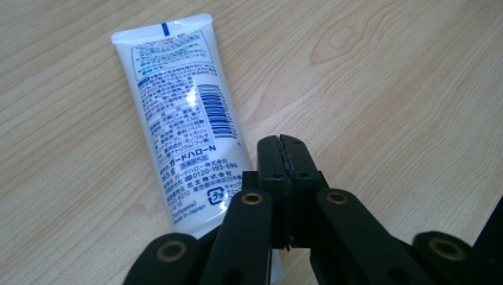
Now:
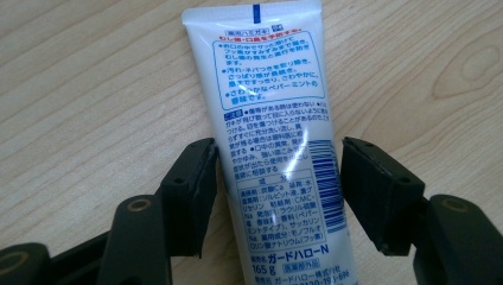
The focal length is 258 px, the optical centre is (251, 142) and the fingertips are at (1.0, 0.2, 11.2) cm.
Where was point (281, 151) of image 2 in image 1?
[176, 94]
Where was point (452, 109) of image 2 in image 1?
[330, 69]
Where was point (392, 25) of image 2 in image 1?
[269, 24]
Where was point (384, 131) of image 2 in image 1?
[279, 91]
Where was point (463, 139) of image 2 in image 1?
[344, 87]
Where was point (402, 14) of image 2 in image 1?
[276, 17]
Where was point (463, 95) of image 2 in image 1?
[335, 58]
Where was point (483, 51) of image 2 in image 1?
[341, 30]
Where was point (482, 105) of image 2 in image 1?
[352, 62]
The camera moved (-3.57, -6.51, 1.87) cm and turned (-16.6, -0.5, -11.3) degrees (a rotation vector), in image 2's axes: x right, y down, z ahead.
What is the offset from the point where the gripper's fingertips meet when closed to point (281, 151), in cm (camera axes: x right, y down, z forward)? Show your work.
In image 1: (176, 94)
Lens distortion: small
With the camera's turn undone = (176, 94) rotated by (16.6, 0.5, 11.3) degrees = (190, -5)
Shift in y = -5 − 151 = -156 px
Pixels from centre = -5 − 142 = -147 px
Depth = (focal length × move down − pixels from centre × move ahead) / shift = (258 × (-6.51) − (-147) × 1.87) / (-156) = (-1679.58 − (-274.89)) / (-156) = -1404.69 / (-156) = 9.0 cm
Right of the camera = (x − centre x) × depth / focal length = (281 − 251) × 9.0 / 258 = 1.0 cm
Down from the camera = (y − centre y) × depth / focal length = (151 − 142) × 9.0 / 258 = 0.3 cm
From the fingertips = (right, down, depth) − fingertips = (1.0, 0.3, 9.0) − (1.0, 0.2, 11.2) = (0.0, 0.1, -2.2) cm
Would the fingertips close on that exact spot? yes
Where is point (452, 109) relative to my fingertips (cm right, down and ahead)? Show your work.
In image 1: (330, 69)
Lens distortion: small
With the camera's turn undone = (330, 69) rotated by (16.6, 0.5, 11.3) degrees = (365, -1)
Shift in y = -1 − 109 = -110 px
Pixels from centre = -1 − 142 = -143 px
Depth = (focal length × move down − pixels from centre × move ahead) / shift = (258 × (-6.51) − (-143) × 1.87) / (-110) = (-1679.58 − (-267.41)) / (-110) = -1412.17 / (-110) = 12.8 cm
Right of the camera = (x − centre x) × depth / focal length = (452 − 251) × 12.8 / 258 = 10.0 cm
Down from the camera = (y − centre y) × depth / focal length = (109 − 142) × 12.8 / 258 = -1.6 cm
From the fingertips = (right, down, depth) − fingertips = (10.0, -1.6, 12.8) − (1.0, 0.2, 11.2) = (9.0, -1.8, 1.6) cm
Would the fingertips close on that exact spot? no
